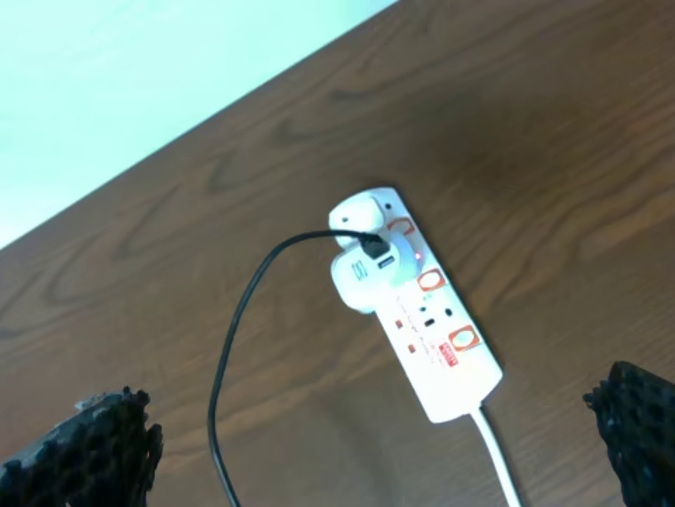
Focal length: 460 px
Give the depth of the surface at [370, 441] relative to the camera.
roughly 14.7 inches
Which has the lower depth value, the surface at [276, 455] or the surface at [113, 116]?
the surface at [276, 455]
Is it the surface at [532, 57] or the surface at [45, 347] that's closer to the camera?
the surface at [532, 57]
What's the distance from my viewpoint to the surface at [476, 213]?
roughly 15.9 inches
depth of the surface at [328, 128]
roughly 19.1 inches
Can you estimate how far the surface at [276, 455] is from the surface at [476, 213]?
roughly 10.8 inches
